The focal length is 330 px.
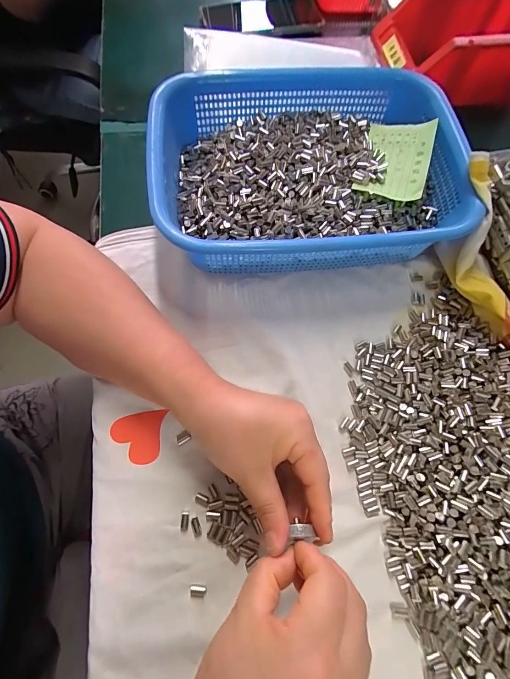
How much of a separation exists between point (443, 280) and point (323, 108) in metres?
0.222

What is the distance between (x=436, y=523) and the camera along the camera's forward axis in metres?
0.242

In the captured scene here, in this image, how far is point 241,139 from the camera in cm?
32.7

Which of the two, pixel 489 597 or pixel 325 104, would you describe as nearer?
pixel 489 597

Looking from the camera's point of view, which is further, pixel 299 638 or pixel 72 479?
pixel 72 479

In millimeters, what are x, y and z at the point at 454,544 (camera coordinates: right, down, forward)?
(147, 151, 240)

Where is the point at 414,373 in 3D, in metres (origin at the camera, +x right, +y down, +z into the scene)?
(0.143, 0.030, 0.291)

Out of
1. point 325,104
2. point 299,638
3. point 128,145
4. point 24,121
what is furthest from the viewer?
point 24,121

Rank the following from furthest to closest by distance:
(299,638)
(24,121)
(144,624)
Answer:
(24,121), (144,624), (299,638)

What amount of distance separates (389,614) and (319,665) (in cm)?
13.1

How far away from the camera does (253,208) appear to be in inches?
11.95

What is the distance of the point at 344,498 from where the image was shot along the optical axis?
260 millimetres

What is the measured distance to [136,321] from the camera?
0.808 feet

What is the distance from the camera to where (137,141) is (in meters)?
0.386

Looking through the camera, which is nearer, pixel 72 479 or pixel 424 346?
pixel 424 346

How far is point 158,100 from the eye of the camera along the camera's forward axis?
0.302m

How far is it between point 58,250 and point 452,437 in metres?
0.340

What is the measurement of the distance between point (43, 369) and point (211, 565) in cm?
35.4

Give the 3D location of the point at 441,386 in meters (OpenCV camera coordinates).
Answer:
(0.162, 0.040, 0.281)

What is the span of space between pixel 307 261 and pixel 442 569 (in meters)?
0.262

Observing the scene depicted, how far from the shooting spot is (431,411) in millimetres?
275

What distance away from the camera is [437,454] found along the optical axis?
0.259m

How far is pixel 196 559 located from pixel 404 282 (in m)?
0.308
